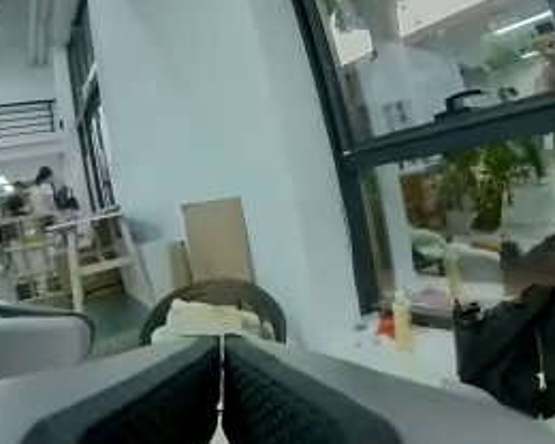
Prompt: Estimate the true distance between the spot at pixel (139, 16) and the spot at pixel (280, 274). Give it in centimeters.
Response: about 189.7 centimeters

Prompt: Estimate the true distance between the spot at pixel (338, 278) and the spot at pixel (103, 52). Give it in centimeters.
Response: about 294.0 centimeters

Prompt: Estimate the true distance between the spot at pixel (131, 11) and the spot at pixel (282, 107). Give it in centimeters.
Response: about 171.3 centimeters

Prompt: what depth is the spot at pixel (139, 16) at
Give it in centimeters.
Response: about 176.4 centimeters

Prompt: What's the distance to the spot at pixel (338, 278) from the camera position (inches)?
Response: about 50.0 inches

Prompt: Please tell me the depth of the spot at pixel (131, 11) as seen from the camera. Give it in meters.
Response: about 1.871 meters

